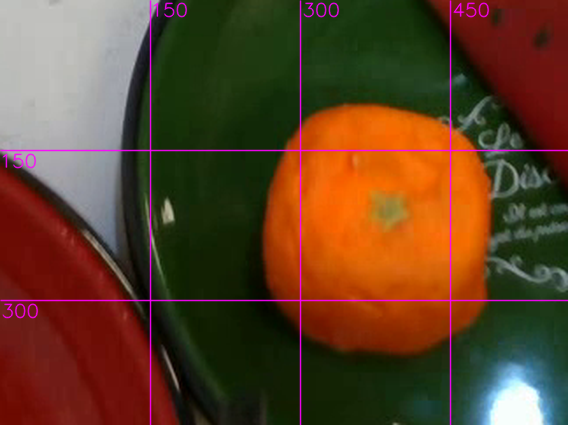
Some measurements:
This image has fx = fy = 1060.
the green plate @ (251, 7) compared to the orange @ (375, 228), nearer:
orange
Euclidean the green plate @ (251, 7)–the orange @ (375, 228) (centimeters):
9.5
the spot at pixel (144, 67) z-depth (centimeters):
29.6
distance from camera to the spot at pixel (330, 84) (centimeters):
31.7
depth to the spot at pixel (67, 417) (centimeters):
27.9
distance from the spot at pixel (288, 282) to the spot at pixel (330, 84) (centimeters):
7.9
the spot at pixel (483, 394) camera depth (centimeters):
28.8
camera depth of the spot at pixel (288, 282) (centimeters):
26.3
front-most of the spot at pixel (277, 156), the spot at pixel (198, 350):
spot at pixel (198, 350)
